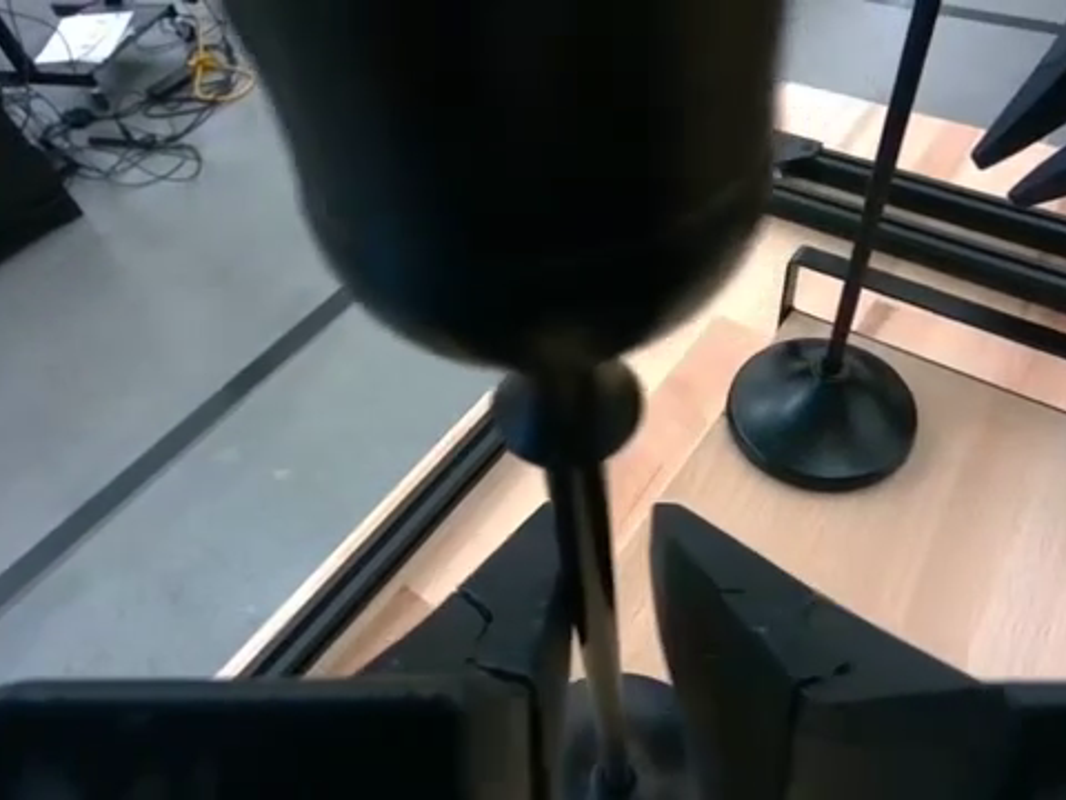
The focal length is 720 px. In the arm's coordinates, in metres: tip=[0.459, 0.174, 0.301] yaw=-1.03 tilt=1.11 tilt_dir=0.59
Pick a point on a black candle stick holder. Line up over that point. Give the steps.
Black candle stick holder: at (582, 512)
Spot straight below the gripper: (625, 766)
Gap right in the picture ≈ -0.004 m
Gap up in the picture ≈ -0.015 m (measured in the arm's xy plane; from this camera angle, the point appears above the landing spot)
Picture right, in the arm's axes = (cos(yaw), sin(yaw)) = (cos(-1.03), sin(-1.03)) = (0.515, -0.857)
Picture up, in the arm's axes = (-sin(yaw), cos(yaw)) = (0.857, 0.515)
Move = gap right × picture right + gap up × picture up = -0.004 × (0.515, -0.857) + (-0.015) × (0.857, 0.515) = (-0.015, -0.004) m
Target = tip + move = (0.459, 0.174) + (-0.015, -0.004) = (0.444, 0.170) m
Length of the move = √((-0.015)² + (-0.004)²) = 0.016 m
Lined up before moving (within 0.02 m)? 0.016 < 0.02, so yes
